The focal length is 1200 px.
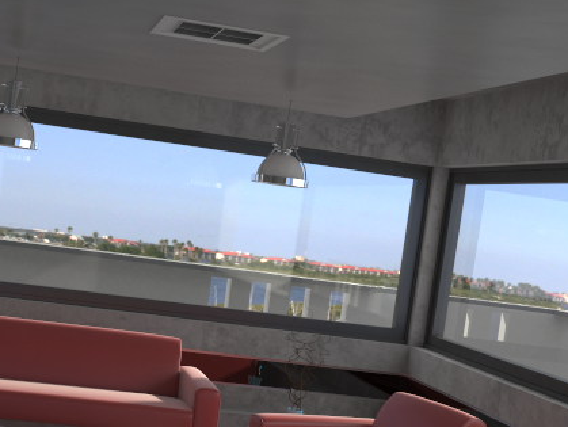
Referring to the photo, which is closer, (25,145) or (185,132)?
(25,145)

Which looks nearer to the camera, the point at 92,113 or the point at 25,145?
the point at 25,145

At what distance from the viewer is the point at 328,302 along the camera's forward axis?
32.8 feet

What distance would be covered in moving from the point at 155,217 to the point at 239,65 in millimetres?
3210

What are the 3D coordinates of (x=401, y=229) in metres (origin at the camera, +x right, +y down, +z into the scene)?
(0.98, 0.14, 10.12)

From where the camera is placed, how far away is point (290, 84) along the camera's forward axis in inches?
285

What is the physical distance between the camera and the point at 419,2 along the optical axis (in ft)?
14.1

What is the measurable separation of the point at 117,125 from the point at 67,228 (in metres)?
0.90

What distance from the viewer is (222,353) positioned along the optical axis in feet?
31.7

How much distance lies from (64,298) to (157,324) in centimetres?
77

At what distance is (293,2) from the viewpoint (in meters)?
4.59

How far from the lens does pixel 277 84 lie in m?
7.32

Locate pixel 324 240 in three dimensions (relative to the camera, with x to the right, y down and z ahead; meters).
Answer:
(0.33, 0.23, 9.98)

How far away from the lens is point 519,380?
812 centimetres

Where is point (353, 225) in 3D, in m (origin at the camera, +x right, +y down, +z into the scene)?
(0.57, 0.11, 10.03)

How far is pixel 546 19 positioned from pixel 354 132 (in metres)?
5.57

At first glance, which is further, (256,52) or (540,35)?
(256,52)

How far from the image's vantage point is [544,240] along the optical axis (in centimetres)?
826

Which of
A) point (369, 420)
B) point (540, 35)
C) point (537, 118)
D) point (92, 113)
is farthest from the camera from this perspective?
point (92, 113)

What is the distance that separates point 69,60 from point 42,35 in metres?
0.98

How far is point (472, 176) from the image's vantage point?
9.58 metres

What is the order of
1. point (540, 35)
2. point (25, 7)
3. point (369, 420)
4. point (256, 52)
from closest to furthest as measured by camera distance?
point (540, 35) → point (25, 7) → point (256, 52) → point (369, 420)

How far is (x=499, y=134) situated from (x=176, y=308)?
288 cm
